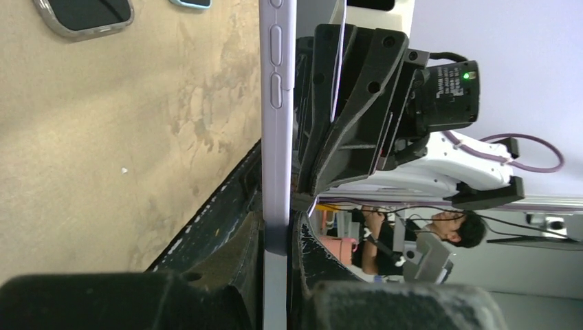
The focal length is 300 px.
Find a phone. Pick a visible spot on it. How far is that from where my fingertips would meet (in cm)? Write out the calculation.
Where the fingertips would meet: at (280, 217), depth: about 14.8 cm
Phone: at (82, 20), depth: about 20.7 cm
Ahead = object depth - fingertip depth = 20.7 - 14.8 = 5.9 cm
Right of the fingertips: about -14.4 cm
Down from the fingertips: about -12.9 cm
Total distance = sqrt(ahead^2 + right^2 + down^2) = sqrt(5.9^2 + (-14.4)^2 + (-12.9)^2) = 20.2 cm
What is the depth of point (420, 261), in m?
0.830
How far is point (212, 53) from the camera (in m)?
0.385
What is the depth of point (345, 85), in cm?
19.7
